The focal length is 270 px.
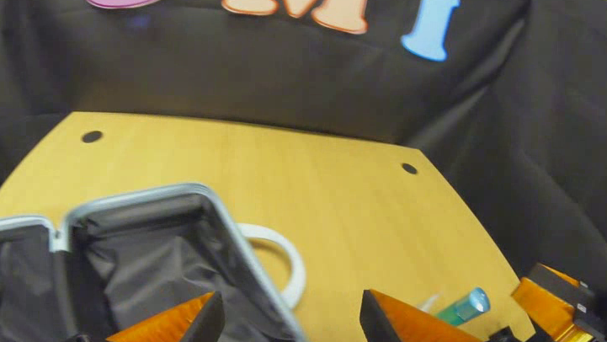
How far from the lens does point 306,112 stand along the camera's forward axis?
69.8 cm

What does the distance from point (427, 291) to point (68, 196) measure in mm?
638

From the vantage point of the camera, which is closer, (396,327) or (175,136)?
(396,327)

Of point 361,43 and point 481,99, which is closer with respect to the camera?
point 361,43

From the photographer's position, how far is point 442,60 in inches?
25.79

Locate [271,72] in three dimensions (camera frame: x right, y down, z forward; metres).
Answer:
(-0.074, -0.269, 0.602)

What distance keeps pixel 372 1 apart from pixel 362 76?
0.23m

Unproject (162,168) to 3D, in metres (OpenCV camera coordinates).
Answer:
(-0.272, -0.010, 0.468)

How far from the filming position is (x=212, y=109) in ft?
2.10

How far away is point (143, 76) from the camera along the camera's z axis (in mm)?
529

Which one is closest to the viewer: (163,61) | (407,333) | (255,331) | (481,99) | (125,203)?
(407,333)

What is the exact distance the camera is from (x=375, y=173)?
0.66 metres

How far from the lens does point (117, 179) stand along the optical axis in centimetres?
40.8

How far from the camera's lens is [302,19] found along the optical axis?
52.3 centimetres

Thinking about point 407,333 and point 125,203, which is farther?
point 125,203

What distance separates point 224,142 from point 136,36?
0.37m

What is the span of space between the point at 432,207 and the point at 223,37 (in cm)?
65.6

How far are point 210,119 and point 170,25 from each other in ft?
0.98

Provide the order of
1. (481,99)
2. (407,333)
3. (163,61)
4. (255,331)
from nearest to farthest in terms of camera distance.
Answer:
(407,333), (255,331), (163,61), (481,99)

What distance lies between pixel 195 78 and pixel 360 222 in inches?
20.31

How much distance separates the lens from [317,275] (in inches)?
14.08

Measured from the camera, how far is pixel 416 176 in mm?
704

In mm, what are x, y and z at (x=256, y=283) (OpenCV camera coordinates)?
(-51, 138, 266)
